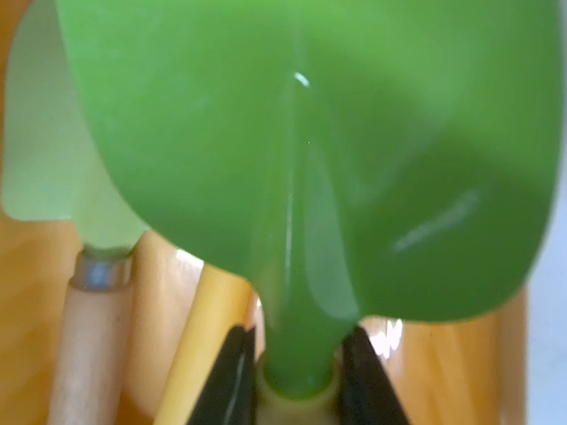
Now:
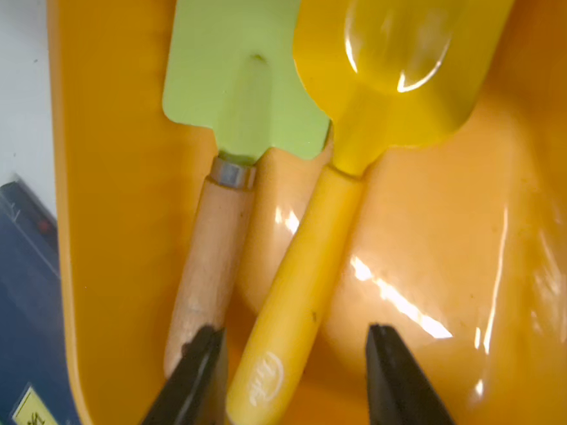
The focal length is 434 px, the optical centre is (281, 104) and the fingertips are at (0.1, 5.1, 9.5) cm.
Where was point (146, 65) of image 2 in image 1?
out of view
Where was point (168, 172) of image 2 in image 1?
[22, 280]
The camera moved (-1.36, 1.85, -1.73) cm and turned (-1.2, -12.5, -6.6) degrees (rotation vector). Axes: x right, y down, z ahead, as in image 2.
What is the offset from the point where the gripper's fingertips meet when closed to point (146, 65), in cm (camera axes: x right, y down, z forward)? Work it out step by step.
Same point in image 1: out of view, so can't triangulate
Estimated depth ≈ 17.7 cm
Right of the camera = (x - centre x) * depth / focal length = (146 - 281) * 17.7 / 434 = -5.5 cm
Down from the camera = (y - centre y) * depth / focal length = (65 - 104) * 17.7 / 434 = -1.6 cm
Offset = (right, down, depth) - fingertips = (-5.5, -1.6, 17.7) - (0.1, 5.1, 9.5) = (-5.6, -6.7, 8.2) cm
Is that point where the fingertips would close? no
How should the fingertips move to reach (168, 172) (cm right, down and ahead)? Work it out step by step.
Same point in image 1: (22, 280)
Lens distortion: small, but non-square pixels can throw off triangulation
Estimated depth ≈ 19.0 cm
Right of the camera ≈ -5.0 cm
Down from the camera ≈ 2.8 cm
Offset = (right, down, depth) - fingertips = (-5.0, 2.8, 19.0) - (0.1, 5.1, 9.5) = (-5.1, -2.3, 9.5) cm
Is that point where the fingertips would close? no
